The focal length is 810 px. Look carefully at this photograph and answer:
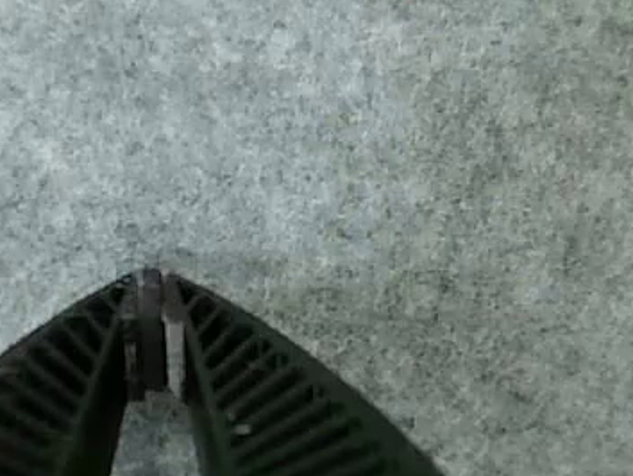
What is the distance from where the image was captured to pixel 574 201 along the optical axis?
0.439 feet

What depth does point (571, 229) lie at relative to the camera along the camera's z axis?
0.134 metres

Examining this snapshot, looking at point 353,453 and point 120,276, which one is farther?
point 120,276

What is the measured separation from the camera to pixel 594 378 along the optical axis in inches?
5.32

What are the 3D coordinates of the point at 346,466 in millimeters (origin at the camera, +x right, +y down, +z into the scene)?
(3, 24, 89)

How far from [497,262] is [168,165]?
53 mm

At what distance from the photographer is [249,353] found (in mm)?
105

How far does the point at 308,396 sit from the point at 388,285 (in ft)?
0.111

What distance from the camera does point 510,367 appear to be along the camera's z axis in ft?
0.436

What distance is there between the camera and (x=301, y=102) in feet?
0.412

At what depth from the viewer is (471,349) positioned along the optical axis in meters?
0.132

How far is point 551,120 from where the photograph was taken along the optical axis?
0.436ft

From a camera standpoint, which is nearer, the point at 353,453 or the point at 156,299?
the point at 353,453

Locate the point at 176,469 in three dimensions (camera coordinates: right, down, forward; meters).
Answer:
(-0.021, 0.034, 0.123)

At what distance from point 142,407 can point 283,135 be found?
0.046 metres

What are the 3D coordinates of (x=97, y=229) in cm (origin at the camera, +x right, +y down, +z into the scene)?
(-3.3, -0.1, 12.0)

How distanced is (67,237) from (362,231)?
0.148 feet

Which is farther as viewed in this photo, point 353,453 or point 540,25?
point 540,25

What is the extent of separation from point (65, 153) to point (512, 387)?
0.077m

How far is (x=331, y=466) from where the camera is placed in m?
0.089
